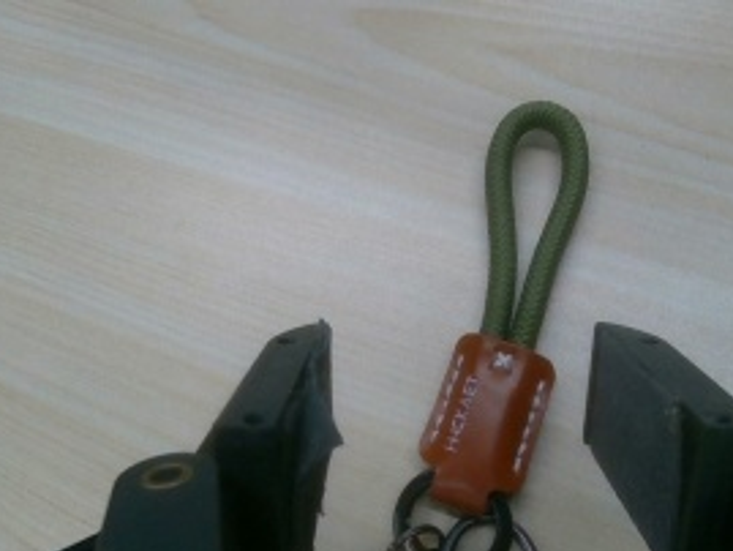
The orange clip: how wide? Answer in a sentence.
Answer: The true width of the orange clip is 2.4 cm.
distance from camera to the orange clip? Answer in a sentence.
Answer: In this image, the depth of the orange clip is roughly 13.5 cm.
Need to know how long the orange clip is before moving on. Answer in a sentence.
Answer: A ruler laid along the orange clip would read about 4.0 cm.
